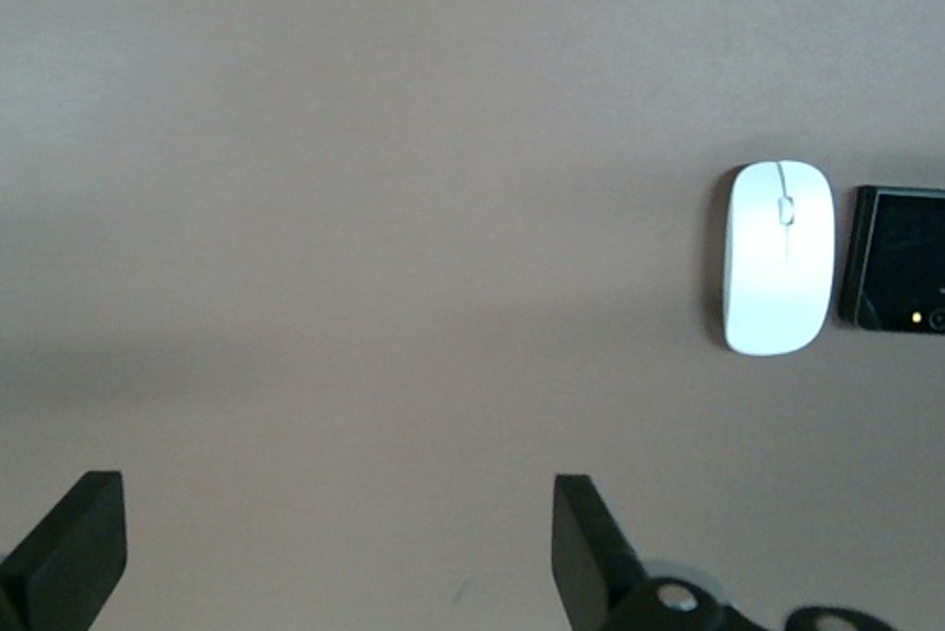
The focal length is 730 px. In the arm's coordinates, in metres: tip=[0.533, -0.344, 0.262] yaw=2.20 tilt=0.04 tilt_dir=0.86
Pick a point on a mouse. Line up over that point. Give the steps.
Mouse: pixel (774, 255)
Spot straight below the gripper: (363, 289)
Error right in the picture ≈ 0.227 m
Error up in the picture ≈ 0.019 m
Picture right, in the arm's axes = (cos(yaw), sin(yaw)) = (cos(2.20), sin(2.20)) = (-0.589, 0.808)
Picture up, in the arm's axes = (-sin(yaw), cos(yaw)) = (-0.808, -0.589)
Move = error right * picture right + error up * picture up = 0.227 * (-0.589, 0.808) + 0.019 * (-0.808, -0.589) = (-0.149, 0.172) m
New position = tip + move = (0.533, -0.344) + (-0.149, 0.172) = (0.384, -0.172) m
Length of the move = sqrt((-0.149)^2 + 0.172^2) = 0.228 m
Already lined up (within 0.02 m)? 0.228 >= 0.02, so no
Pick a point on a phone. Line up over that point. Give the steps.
Phone: pixel (912, 258)
Spot straight below the gripper: (363, 289)
Error right in the picture ≈ 0.314 m
Error up in the picture ≈ 0.013 m
Picture right, in the arm's axes = (cos(yaw), sin(yaw)) = (cos(2.20), sin(2.20)) = (-0.589, 0.808)
Picture up, in the arm's axes = (-sin(yaw), cos(yaw)) = (-0.808, -0.589)
Move = error right * picture right + error up * picture up = 0.314 * (-0.589, 0.808) + 0.013 * (-0.808, -0.589) = (-0.195, 0.246) m
New position = tip + move = (0.533, -0.344) + (-0.195, 0.246) = (0.338, -0.098) m
Length of the move = sqrt((-0.195)^2 + 0.246^2) = 0.314 m
Already lined up (within 0.02 m)? 0.314 >= 0.02, so no
